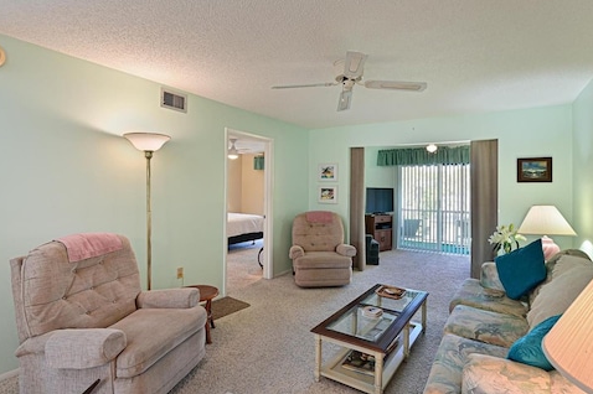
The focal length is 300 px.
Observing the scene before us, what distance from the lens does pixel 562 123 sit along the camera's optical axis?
11.3 feet

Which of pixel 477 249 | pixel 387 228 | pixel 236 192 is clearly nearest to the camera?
pixel 477 249

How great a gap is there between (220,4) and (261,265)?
14.4 ft

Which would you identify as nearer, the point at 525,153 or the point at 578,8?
the point at 578,8

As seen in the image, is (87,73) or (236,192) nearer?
(87,73)

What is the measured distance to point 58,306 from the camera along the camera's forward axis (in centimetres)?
207

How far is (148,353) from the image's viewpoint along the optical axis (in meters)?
1.91

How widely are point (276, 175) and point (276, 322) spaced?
7.57 feet

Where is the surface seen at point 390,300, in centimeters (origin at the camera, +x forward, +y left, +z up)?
(282, -90, -97)

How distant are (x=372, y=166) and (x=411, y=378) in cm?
532

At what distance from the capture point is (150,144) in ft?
9.44

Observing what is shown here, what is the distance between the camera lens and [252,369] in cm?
240

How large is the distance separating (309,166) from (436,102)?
2.57 m

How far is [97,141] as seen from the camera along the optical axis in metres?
2.85

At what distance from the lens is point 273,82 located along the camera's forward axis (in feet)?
9.95

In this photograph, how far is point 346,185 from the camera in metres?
5.15

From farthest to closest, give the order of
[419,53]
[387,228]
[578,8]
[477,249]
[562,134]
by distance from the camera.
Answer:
[387,228], [477,249], [562,134], [419,53], [578,8]

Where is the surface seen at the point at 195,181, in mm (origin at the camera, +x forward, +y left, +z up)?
(3680, 1162, 194)

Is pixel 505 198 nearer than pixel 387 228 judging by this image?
Yes

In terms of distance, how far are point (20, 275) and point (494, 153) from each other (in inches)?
195

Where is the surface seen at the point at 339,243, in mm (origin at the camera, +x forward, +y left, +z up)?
(4704, -701, -718)

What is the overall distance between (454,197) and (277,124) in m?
4.26

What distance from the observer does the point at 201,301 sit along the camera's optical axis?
2.85 m
